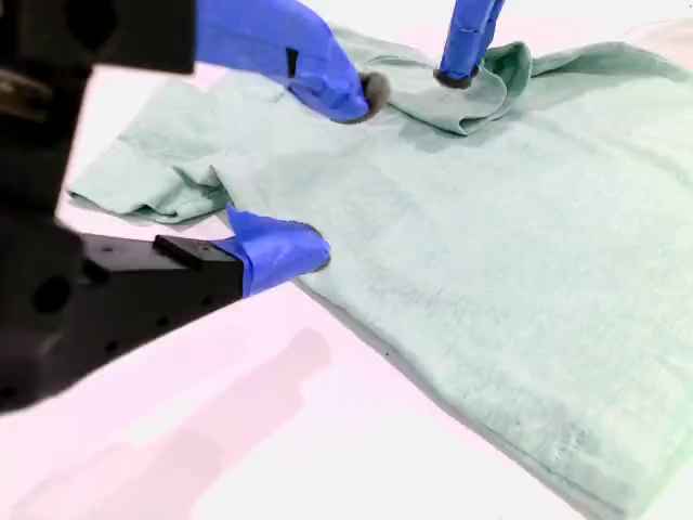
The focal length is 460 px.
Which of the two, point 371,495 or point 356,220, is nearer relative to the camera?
point 371,495

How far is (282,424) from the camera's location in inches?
5.23

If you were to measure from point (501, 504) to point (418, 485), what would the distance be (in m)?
0.02

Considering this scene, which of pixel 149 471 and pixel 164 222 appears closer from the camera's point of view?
pixel 149 471

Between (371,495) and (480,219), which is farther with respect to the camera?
(480,219)

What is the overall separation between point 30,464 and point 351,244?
0.397 ft

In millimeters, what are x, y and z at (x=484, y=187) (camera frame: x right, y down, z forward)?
(50, -30, 203)

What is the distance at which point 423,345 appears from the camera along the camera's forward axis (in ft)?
0.49

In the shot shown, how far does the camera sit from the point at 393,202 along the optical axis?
202mm

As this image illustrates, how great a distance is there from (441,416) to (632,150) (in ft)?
0.53

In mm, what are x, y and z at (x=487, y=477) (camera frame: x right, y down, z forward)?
(29, 63, 119)

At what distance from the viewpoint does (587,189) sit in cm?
19.6

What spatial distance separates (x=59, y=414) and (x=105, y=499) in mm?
36

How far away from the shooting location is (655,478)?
0.11 m

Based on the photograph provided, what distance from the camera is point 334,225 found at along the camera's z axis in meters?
0.20

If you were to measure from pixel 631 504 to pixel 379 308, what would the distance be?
0.287ft

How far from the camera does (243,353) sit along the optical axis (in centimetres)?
15.4

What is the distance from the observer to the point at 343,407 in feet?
0.45

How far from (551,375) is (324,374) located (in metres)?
0.07

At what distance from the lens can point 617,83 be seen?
260mm

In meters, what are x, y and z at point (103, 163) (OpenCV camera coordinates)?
(-0.143, -0.052, 0.254)
